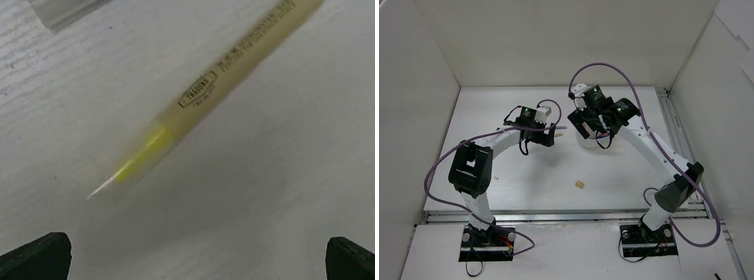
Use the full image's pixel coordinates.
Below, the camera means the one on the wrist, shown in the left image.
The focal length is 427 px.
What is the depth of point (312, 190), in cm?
18.0
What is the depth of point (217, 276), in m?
0.18
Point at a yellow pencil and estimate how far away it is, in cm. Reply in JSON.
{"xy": [232, 71], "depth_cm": 15.8}
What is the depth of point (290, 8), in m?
0.16
